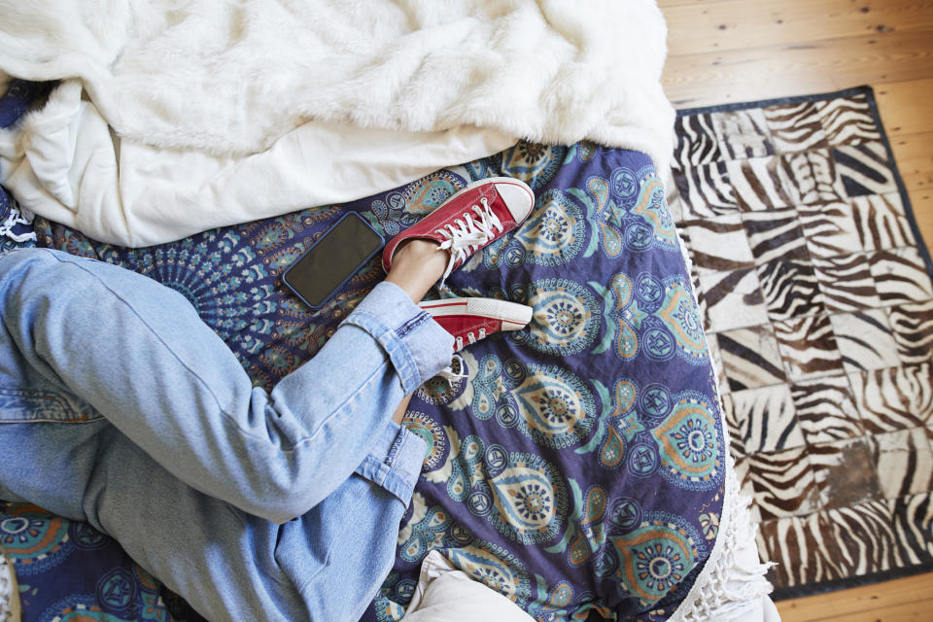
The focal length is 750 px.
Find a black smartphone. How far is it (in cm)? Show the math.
Position in the image: (332, 259)
Edges: (295, 293), (369, 224)
Span in pixels = √((369 - 295)² + (293 - 224)²) = 101 px
Real span ≈ 15.1 cm
Depth = focal length × real span / span in pixels = 750 × 15.1 / 101 = 112.1 cm
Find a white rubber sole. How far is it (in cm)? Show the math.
Position in the image: (483, 309)
Edges: (420, 303), (531, 316)
Span in pixels = √((531 - 420)² + (316 - 303)²) = 112 px
Real span ≈ 16.1 cm
Depth = focal length × real span / span in pixels = 750 × 16.1 / 112 = 107.8 cm
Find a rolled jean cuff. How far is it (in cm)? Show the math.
Position in the image: (404, 334)
Edges: (368, 293), (437, 371)
Span in pixels = √((437 - 368)² + (371 - 293)²) = 104 px
Real span ≈ 14.0 cm
Depth = focal length × real span / span in pixels = 750 × 14.0 / 104 = 101.0 cm
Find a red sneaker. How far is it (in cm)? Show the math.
Position in the image: (469, 220)
Edges: (382, 262), (534, 192)
Span in pixels = √((534 - 382)² + (262 - 192)²) = 167 px
Real span ≈ 25.1 cm
Depth = focal length × real span / span in pixels = 750 × 25.1 / 167 = 112.7 cm
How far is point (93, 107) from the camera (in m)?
1.137
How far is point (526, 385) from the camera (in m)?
1.093
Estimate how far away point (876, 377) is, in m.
1.418
